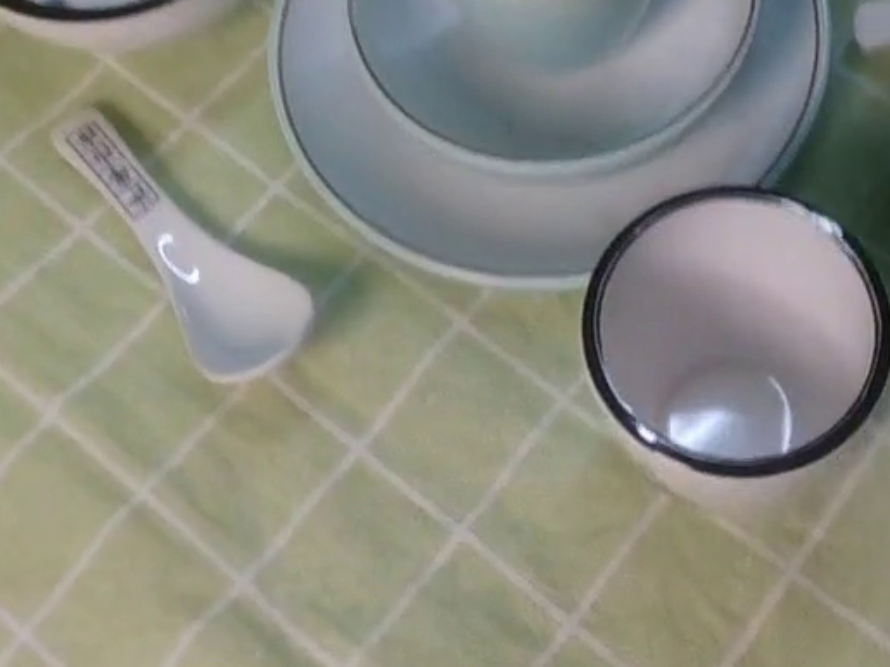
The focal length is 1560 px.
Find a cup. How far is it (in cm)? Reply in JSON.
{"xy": [737, 323], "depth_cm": 44.1}
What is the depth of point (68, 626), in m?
0.433
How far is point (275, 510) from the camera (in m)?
0.447
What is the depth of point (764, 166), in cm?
47.7
